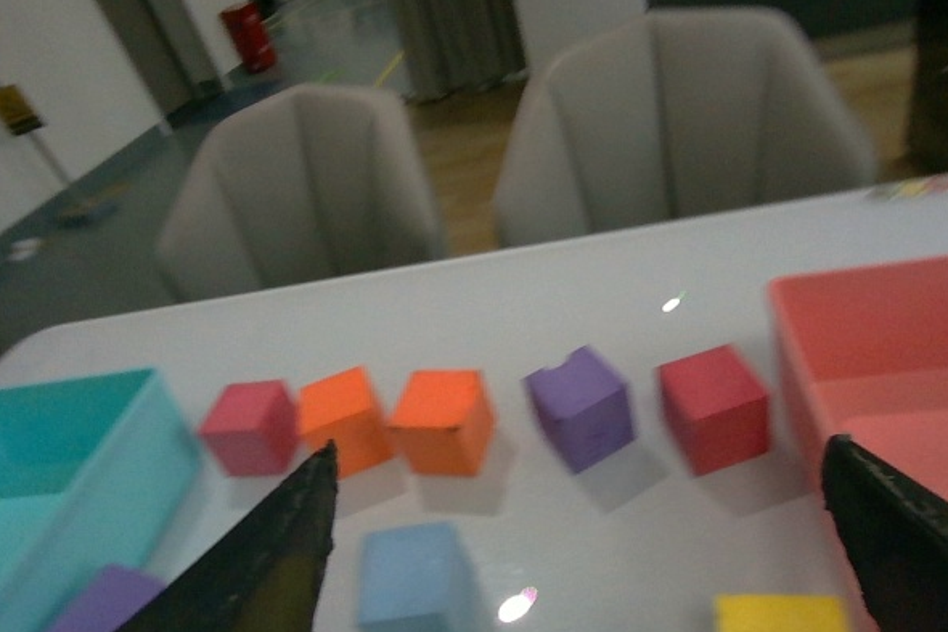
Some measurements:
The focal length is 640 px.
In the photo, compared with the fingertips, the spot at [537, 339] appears higher.
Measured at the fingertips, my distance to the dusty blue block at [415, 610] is 0.309 meters.
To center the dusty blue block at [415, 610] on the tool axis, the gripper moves 0.058 meters to the left and 0.261 meters down.
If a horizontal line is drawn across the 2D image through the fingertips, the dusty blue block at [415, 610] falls below it.
